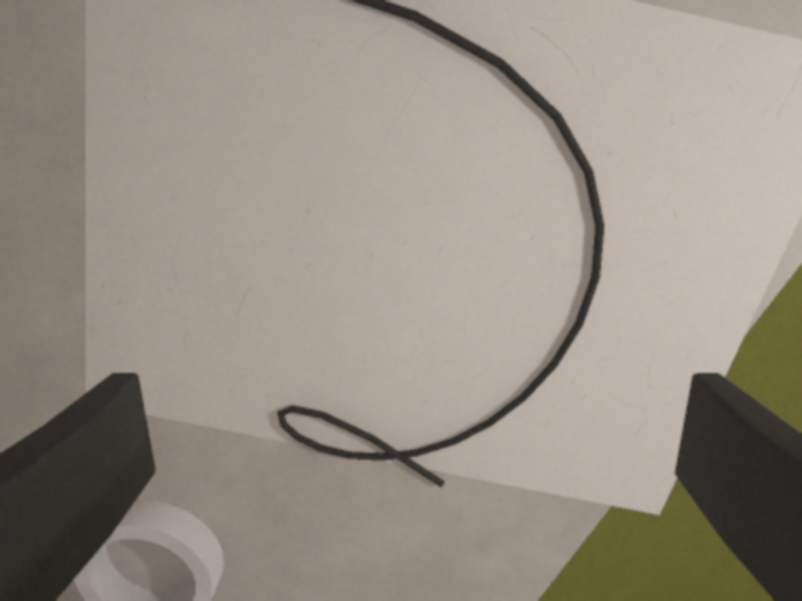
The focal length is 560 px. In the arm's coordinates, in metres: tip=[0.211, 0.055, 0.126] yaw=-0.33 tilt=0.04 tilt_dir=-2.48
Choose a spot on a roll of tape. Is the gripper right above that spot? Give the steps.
Roll of tape: pixel (166, 532)
Where the gripper would land: (419, 206)
Offset right in the picture ≈ -0.171 m
Offset up in the picture ≈ -0.218 m
Picture right, in the arm's axes = (cos(yaw), sin(yaw)) = (cos(-0.33), sin(-0.33)) = (0.946, -0.324)
Picture up, in the arm's axes = (-sin(yaw), cos(yaw)) = (0.324, 0.946)
Move = offset right × picture right + offset up × picture up = -0.171 × (0.946, -0.324) + (-0.218) × (0.324, 0.946) = (-0.232, -0.151) m
Goal = tip + move = (0.211, 0.055) + (-0.232, -0.151) = (-0.021, -0.096) m
Distance to move = √((-0.232)² + (-0.151)²) = 0.277 m
Lined up (within 0.02 m)? 0.277 ≥ 0.02, so no
